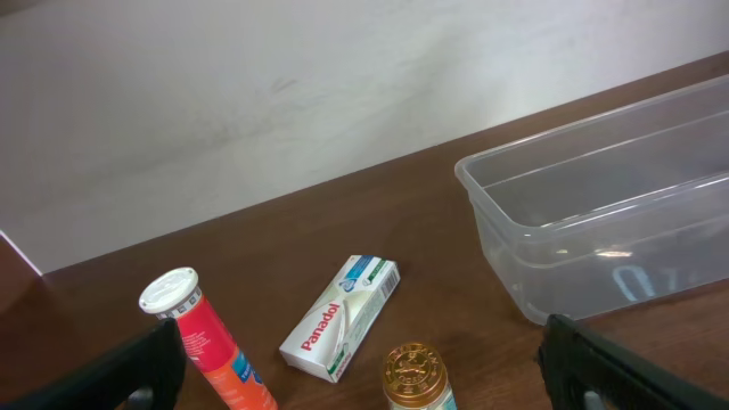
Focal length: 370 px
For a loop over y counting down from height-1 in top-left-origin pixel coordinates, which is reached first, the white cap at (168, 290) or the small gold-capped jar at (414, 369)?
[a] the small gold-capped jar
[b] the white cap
a
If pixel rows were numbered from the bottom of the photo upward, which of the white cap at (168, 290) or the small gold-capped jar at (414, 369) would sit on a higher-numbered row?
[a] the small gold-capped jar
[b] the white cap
b
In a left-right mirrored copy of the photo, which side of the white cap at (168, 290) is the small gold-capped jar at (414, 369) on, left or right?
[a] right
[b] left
b
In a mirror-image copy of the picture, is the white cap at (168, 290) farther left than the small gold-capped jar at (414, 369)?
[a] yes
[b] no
b
